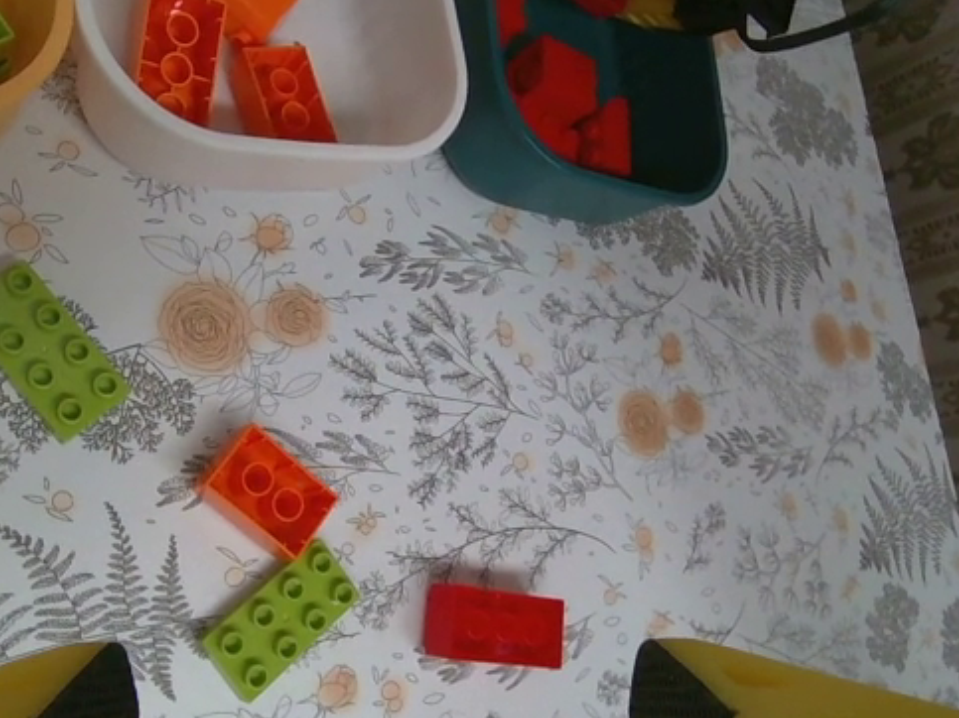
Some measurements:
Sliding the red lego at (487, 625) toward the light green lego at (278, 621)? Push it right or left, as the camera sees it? Left
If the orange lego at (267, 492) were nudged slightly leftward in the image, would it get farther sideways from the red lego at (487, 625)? Yes
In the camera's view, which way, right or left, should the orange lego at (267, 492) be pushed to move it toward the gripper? Right
